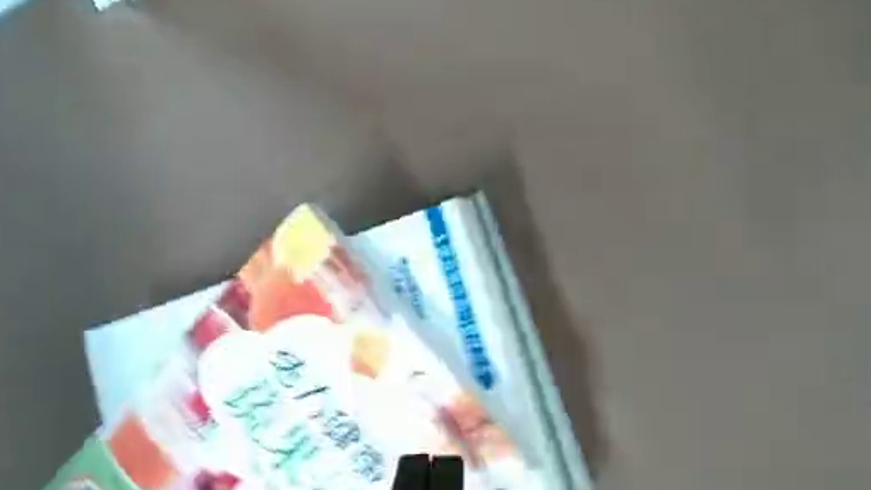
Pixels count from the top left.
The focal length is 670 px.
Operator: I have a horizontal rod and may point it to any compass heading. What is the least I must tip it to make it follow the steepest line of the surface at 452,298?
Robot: 2°
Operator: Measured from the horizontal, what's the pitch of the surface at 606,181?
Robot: 0°
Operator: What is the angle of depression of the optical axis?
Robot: 72°
